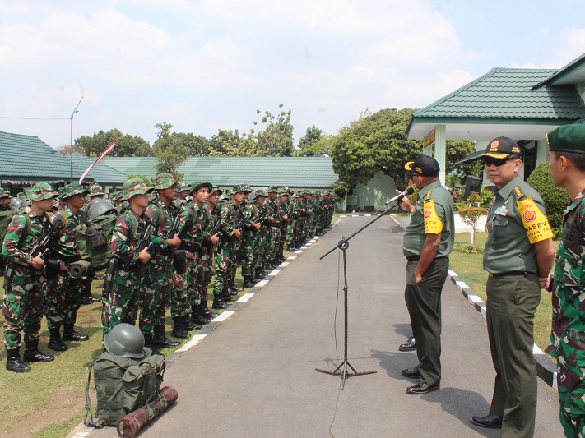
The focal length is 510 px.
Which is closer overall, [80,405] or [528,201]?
[528,201]

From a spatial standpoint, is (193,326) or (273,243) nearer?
(193,326)

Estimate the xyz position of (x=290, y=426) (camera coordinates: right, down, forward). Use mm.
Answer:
(-13, 1621, 3990)

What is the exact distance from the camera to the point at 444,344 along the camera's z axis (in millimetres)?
6119

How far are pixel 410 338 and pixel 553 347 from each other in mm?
3570

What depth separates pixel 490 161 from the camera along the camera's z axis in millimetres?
3759

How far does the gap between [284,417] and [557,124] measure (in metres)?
16.1

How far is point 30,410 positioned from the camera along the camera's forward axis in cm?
442

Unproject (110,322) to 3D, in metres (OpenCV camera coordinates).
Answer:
(-1.89, 1.08, 5.32)

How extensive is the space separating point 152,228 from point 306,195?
13589 millimetres

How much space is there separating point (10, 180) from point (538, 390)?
832 inches

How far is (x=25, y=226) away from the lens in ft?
18.3

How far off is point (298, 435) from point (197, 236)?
3677 millimetres

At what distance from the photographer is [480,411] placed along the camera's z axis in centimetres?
425

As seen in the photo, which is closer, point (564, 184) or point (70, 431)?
point (564, 184)

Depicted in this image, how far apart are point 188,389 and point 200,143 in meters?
66.0

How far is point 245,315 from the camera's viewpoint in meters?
7.69

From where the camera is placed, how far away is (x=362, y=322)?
23.8 ft

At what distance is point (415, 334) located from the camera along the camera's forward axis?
4786mm

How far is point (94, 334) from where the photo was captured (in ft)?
22.8

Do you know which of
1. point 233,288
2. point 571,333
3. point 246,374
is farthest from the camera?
point 233,288

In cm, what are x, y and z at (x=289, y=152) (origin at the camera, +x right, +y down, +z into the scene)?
(-36, -739, 5681)

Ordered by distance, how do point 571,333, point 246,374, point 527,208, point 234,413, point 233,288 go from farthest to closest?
point 233,288
point 246,374
point 234,413
point 527,208
point 571,333
